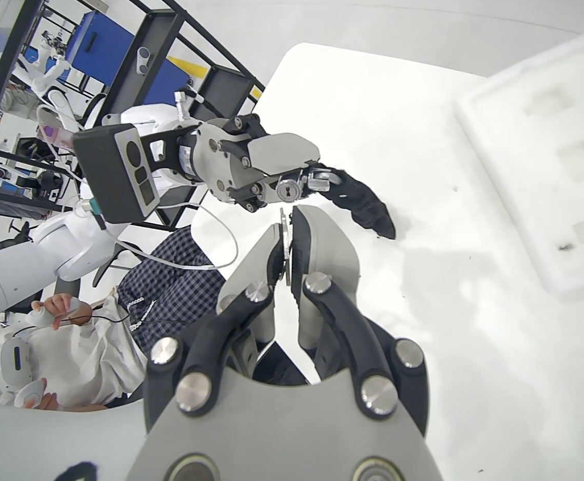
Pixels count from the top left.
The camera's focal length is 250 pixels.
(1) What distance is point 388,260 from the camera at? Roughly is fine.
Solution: 417 millimeters.
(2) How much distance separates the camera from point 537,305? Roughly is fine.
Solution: 305 millimeters.
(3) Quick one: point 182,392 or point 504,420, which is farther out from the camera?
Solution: Point 504,420.
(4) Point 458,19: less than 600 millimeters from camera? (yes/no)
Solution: No.
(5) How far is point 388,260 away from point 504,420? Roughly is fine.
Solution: 264 millimeters.
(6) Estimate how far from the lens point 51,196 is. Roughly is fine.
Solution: 4014 millimeters.
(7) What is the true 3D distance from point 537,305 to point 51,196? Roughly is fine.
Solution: 5890 millimeters.
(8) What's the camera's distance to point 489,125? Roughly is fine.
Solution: 325 millimeters.
